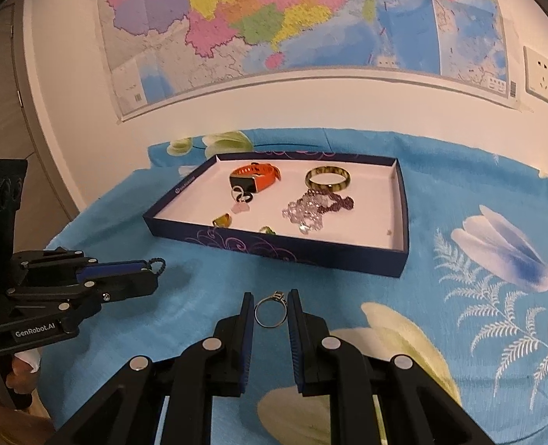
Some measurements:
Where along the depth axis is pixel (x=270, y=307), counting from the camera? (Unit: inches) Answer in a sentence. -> Along the camera's viewing axis, pixel (x=270, y=307) is 7.1 in out.
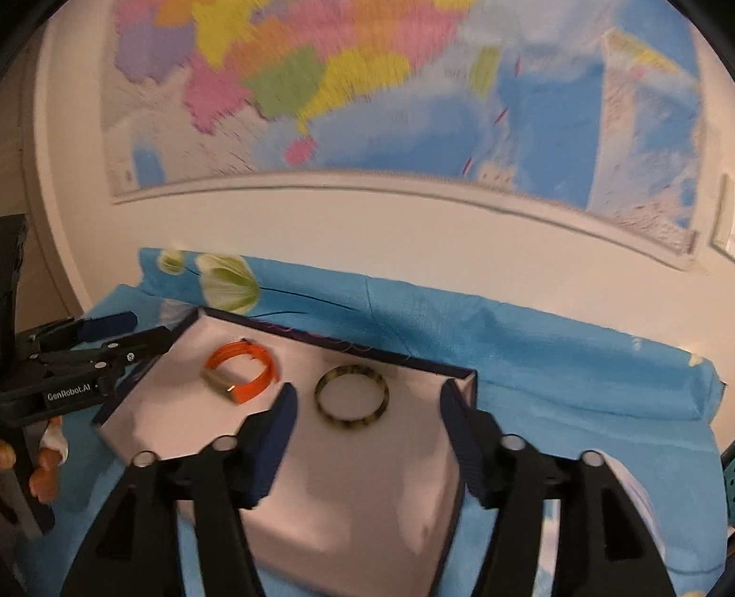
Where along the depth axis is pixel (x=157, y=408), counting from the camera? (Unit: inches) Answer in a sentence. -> Along the camera's viewing axis, pixel (x=157, y=408) is 8.1 in out.
